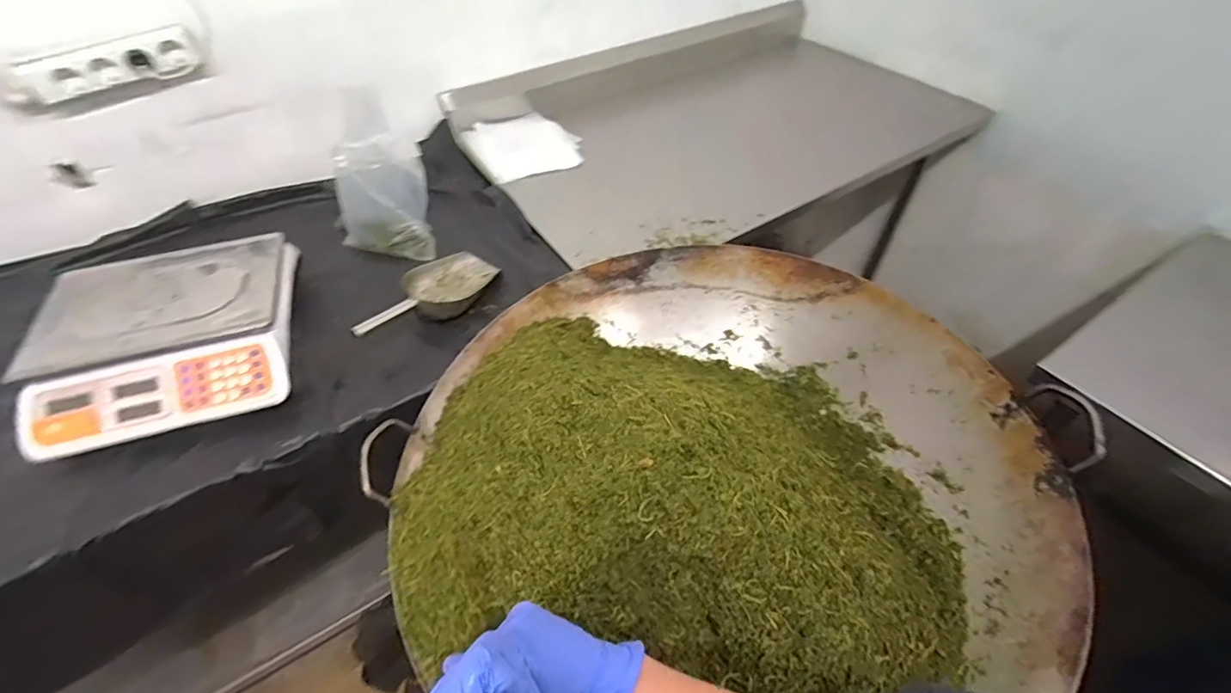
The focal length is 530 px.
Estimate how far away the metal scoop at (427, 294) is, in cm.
91.6
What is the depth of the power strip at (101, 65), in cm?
90.1
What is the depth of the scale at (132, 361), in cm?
81.2
